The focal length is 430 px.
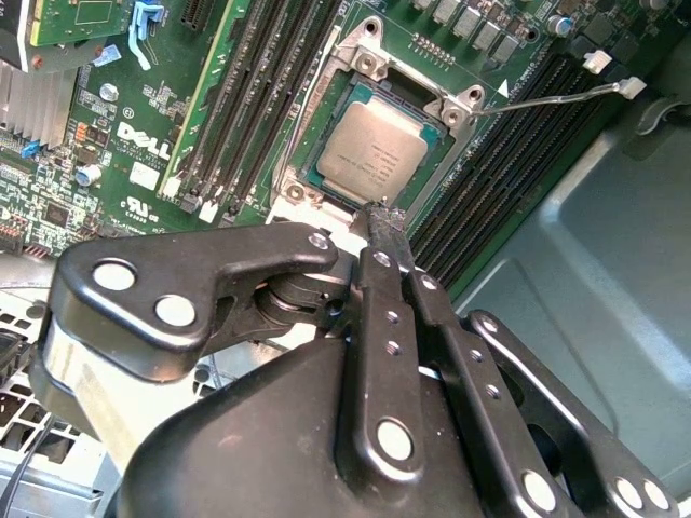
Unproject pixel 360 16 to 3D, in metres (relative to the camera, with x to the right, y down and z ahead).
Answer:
(0.007, -0.102, 0.180)

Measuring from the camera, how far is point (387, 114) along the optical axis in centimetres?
19.4

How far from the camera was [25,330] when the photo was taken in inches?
10.45

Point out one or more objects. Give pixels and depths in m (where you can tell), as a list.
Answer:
- thin raised lever [561, 97]
- cpu [373, 151]: 0.202 m

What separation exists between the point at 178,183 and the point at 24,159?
8.5 cm

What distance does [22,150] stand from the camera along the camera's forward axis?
0.200 meters

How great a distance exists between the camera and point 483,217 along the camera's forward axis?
22.6cm

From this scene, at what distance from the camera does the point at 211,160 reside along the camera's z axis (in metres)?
0.209

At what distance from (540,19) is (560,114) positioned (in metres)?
0.043

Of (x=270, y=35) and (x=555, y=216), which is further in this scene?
(x=555, y=216)

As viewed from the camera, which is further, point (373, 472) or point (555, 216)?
point (555, 216)

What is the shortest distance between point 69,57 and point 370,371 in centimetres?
15.6

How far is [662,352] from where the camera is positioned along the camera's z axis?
0.137 metres

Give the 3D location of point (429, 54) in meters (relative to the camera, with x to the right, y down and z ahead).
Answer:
(0.037, -0.089, 0.188)

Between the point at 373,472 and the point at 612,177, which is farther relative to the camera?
the point at 612,177

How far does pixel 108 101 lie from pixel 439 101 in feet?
0.508

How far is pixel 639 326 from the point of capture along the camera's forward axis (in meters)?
0.148

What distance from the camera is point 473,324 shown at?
11.8cm
